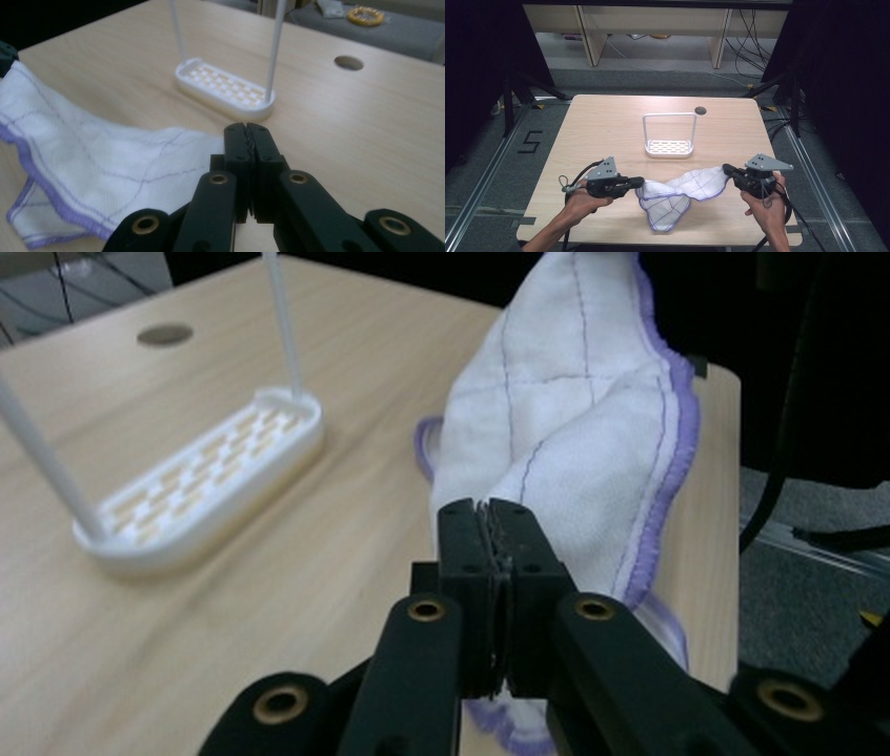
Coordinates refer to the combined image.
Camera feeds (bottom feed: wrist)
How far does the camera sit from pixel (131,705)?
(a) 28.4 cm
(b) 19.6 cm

(b)

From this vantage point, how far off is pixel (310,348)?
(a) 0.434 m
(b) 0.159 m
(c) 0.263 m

(a)

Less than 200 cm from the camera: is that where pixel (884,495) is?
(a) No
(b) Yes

(b)

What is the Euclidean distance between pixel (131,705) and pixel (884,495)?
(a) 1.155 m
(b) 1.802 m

(b)

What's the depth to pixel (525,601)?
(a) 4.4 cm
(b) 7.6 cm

(b)

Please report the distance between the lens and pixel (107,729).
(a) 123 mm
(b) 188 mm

(b)

